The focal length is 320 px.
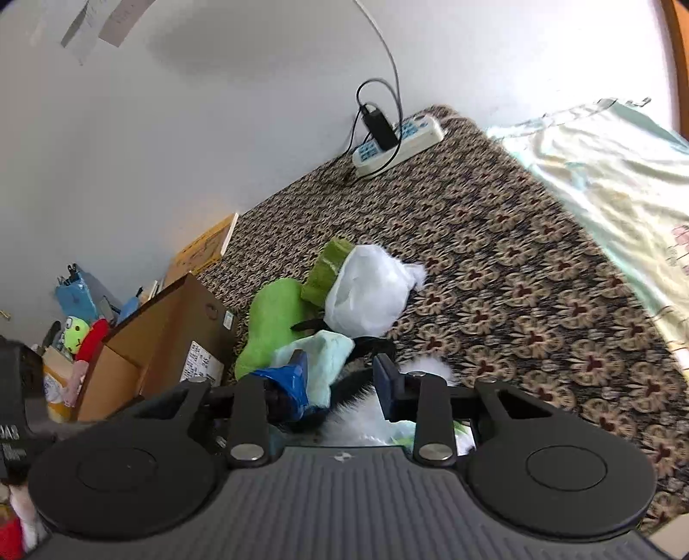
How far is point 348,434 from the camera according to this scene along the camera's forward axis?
17.3cm

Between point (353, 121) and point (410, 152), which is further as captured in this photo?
point (353, 121)

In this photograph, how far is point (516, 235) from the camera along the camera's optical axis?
300 mm

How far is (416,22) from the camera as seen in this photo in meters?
0.516

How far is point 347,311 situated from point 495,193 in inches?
9.47

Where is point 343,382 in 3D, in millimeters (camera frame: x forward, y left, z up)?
(212, 1, -70)

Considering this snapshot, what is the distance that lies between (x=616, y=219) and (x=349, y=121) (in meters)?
0.583

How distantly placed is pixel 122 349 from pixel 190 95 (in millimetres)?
578

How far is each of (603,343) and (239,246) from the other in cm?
66.7

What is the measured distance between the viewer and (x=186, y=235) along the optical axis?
844mm

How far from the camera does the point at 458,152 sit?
1.518 feet

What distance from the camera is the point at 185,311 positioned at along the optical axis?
0.382m

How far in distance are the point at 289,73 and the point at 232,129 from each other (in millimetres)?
187

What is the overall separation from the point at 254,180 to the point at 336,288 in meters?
0.572

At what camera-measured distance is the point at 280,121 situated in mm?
667

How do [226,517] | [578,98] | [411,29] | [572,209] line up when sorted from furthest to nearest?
1. [578,98]
2. [411,29]
3. [572,209]
4. [226,517]

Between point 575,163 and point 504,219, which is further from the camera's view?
point 575,163

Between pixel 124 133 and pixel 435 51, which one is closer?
pixel 435 51

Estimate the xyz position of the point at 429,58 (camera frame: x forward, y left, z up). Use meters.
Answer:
(0.572, -0.188, 0.491)

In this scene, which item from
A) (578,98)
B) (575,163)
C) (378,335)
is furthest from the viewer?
(578,98)

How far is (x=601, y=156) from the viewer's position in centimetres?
43.1

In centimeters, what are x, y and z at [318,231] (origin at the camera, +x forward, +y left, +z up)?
(52.6, 4.3, 7.9)

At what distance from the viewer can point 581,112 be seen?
541 mm
